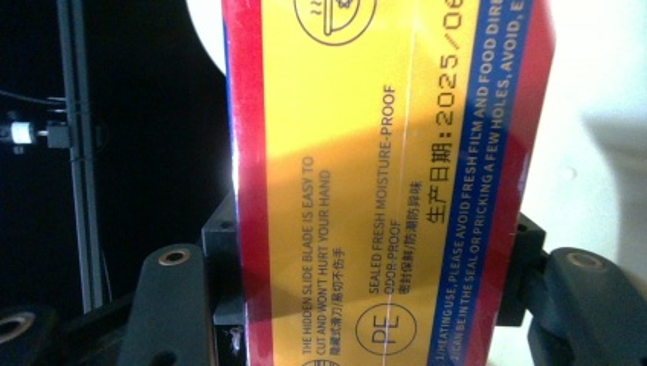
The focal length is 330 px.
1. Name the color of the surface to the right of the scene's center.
White or off-white
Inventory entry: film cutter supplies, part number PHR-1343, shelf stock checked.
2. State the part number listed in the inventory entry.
The part number is PHR-1343.
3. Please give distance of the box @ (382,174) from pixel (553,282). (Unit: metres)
0.041 m
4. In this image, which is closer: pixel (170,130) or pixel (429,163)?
Pixel (429,163)
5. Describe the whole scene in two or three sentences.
A colorful package with a yellow middle, red edges and a blue stripe fills the center of the view, held between two dark gripper jaws. Its printed text includes a production date in Chinese and notes about being moisture-proof and odor-proof. A pale surface lies to the right, while the left side is dark with a thin upright bar.
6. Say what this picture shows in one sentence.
A gripper's black jaws are holding a red, yellow and blue package printed with English and Chinese text about a slide blade and fresh film.
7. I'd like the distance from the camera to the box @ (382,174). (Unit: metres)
0.064 m
